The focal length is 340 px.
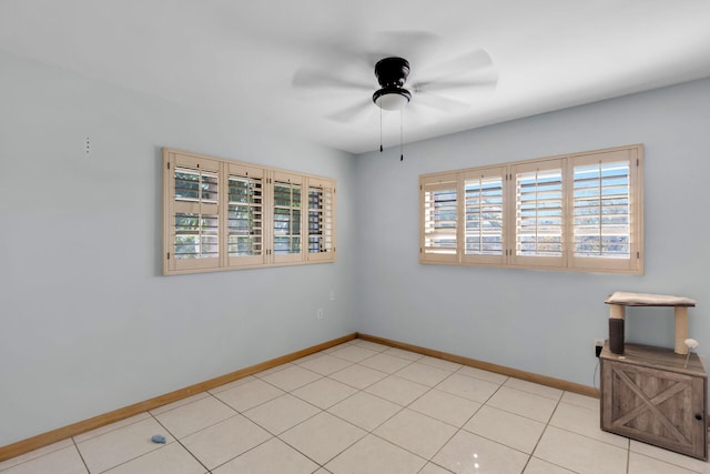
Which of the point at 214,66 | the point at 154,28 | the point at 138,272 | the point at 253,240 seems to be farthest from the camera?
the point at 253,240

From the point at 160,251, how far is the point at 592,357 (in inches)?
145

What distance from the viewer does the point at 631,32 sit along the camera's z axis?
1875mm

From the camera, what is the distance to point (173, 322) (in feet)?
9.35

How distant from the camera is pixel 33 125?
7.28 feet

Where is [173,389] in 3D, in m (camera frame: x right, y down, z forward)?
(-1.50, 1.26, 2.84)

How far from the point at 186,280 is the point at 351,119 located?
6.74 feet

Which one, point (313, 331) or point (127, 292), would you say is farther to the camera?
point (313, 331)

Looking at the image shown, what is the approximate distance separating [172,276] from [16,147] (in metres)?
1.29

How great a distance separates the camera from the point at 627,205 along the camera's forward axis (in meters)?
2.69

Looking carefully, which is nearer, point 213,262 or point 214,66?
point 214,66

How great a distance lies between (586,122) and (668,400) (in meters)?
2.12

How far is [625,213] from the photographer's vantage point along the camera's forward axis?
2693 millimetres

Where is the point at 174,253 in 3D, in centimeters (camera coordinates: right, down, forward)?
(-148, 14, 282)

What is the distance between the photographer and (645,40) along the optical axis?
1946mm

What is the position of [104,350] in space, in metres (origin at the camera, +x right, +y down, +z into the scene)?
(-1.82, 0.82, 2.49)

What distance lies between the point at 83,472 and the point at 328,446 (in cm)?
141

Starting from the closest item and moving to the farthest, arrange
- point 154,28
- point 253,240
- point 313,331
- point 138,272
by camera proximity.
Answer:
point 154,28, point 138,272, point 253,240, point 313,331

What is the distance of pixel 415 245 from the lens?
157 inches

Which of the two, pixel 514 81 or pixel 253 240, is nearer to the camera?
pixel 514 81

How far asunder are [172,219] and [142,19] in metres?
1.47

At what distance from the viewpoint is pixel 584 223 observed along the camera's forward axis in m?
2.86

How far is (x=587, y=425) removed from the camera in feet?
7.97
